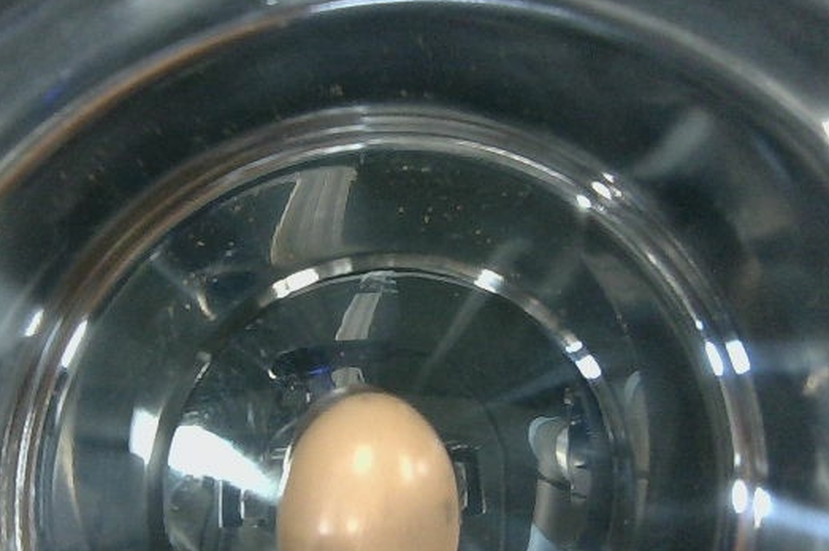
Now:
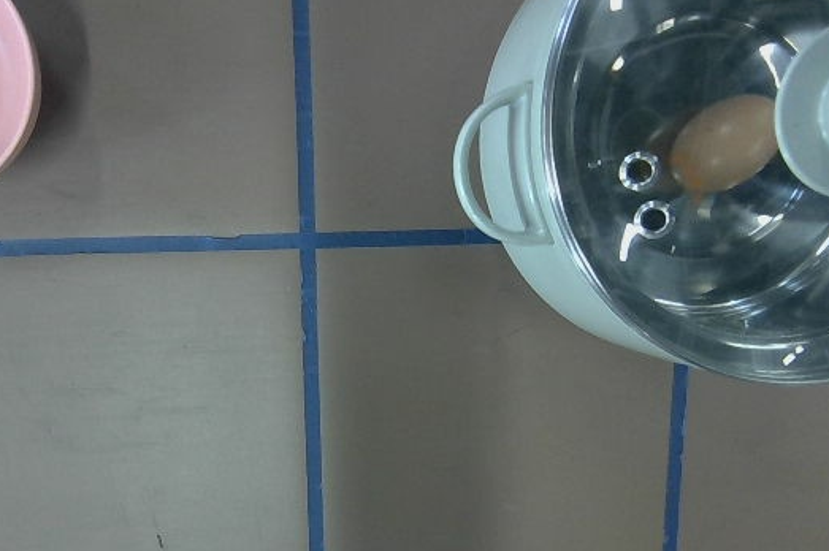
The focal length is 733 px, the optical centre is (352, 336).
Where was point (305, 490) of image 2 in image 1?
out of view
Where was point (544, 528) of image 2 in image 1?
out of view
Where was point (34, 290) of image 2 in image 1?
out of view
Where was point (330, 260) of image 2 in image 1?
out of view
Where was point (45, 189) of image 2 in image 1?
out of view
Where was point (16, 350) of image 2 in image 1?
out of view
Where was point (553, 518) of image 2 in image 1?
out of view
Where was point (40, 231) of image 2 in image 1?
out of view
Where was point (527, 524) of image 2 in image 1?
out of view
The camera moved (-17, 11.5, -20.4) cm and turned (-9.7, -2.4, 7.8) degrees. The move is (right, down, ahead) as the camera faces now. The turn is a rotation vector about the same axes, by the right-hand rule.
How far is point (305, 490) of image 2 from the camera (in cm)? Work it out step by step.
Same point in image 1: out of view, so can't triangulate
Depth by eye ~ 47.7 cm
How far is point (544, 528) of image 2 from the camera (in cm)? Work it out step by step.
Same point in image 1: out of view, so can't triangulate
Depth by eye ~ 48.7 cm
